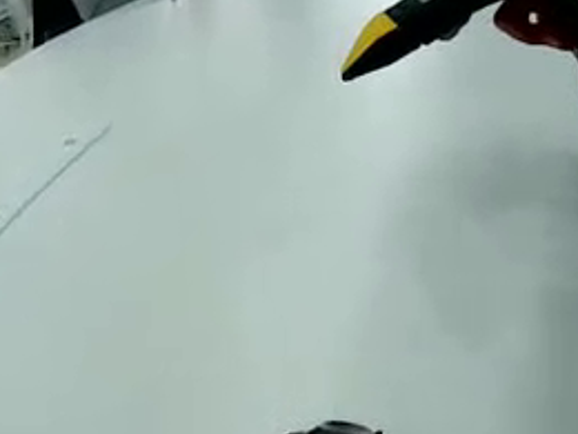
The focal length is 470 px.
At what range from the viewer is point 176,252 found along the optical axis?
32.6cm

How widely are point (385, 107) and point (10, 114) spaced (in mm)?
556

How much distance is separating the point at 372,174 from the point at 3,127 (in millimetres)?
541

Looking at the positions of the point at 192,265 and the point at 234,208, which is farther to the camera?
the point at 234,208

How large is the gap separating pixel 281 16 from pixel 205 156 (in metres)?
0.553

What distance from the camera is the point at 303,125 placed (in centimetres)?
46.6

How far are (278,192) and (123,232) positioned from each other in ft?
0.412

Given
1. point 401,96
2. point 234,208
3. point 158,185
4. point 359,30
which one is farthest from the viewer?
point 359,30

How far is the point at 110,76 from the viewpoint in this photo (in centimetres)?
68.3

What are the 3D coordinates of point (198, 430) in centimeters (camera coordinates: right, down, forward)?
(-4.7, 10.5, 21.5)

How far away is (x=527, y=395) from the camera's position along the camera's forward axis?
8.45 inches

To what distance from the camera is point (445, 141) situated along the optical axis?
427 millimetres

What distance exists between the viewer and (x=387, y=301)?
27.5 cm

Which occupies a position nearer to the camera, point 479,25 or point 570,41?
point 570,41

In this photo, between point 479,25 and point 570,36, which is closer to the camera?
point 570,36

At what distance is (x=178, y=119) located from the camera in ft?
1.671

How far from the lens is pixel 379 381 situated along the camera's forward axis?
0.231 metres

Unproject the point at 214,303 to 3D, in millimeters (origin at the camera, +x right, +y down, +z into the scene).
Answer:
(-46, 52, 283)

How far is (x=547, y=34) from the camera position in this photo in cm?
26.4

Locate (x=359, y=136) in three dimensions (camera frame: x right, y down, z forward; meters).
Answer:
(0.065, -0.077, 0.438)

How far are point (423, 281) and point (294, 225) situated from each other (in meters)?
0.102

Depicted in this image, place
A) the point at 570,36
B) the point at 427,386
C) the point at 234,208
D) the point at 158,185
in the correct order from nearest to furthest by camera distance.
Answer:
the point at 427,386 < the point at 570,36 < the point at 234,208 < the point at 158,185

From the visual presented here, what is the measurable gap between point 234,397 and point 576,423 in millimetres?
185
